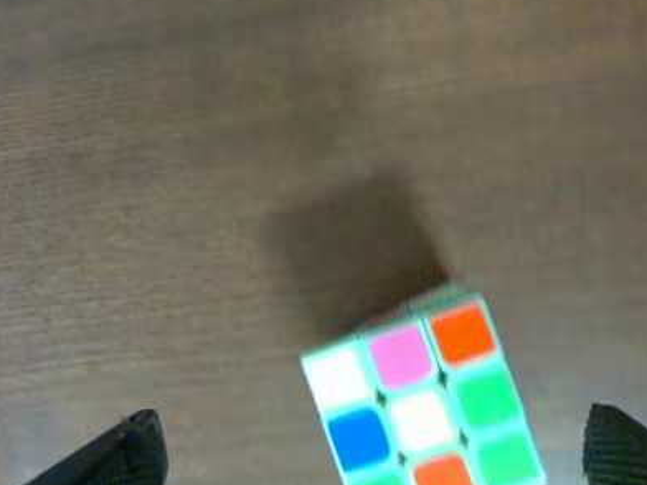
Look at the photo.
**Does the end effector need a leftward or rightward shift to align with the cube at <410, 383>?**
Right

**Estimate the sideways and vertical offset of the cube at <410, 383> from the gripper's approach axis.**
Right 13 millimeters, then down 24 millimeters

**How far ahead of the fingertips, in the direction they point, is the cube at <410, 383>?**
Roughly 45 millimeters

